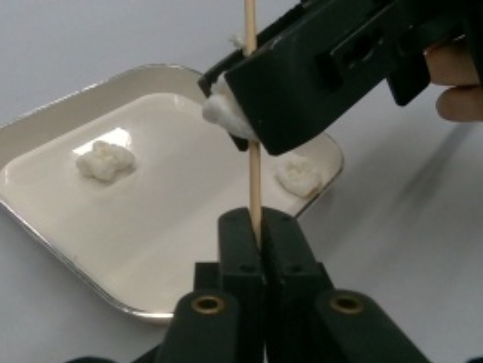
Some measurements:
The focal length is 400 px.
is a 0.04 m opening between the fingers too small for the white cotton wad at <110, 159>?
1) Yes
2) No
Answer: 2
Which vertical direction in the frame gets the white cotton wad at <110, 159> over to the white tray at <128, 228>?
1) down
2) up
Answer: 1
